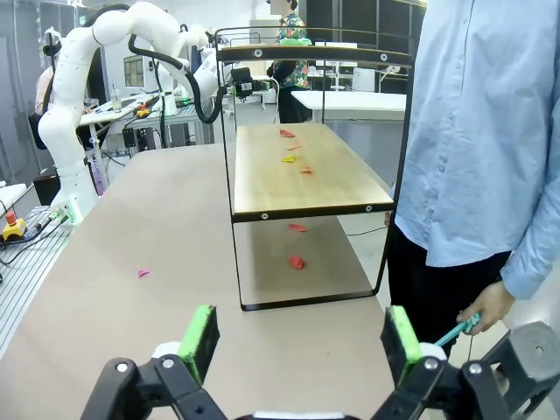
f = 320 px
* **the surface at [315, 249] distance from the surface at [290, 272]:** 7 centimetres.
* **nearest to cam (the surface at [315, 249]|the surface at [460, 236]):** The surface at [460, 236].
* **the surface at [408, 376] depth value:** 9 centimetres.
* **depth of the surface at [168, 184]:** 90 centimetres.
* **the surface at [280, 370] z distance from camera:** 35 centimetres.
* **the surface at [290, 272] camera distance:** 50 centimetres.
* **the surface at [23, 157] depth value:** 274 centimetres.
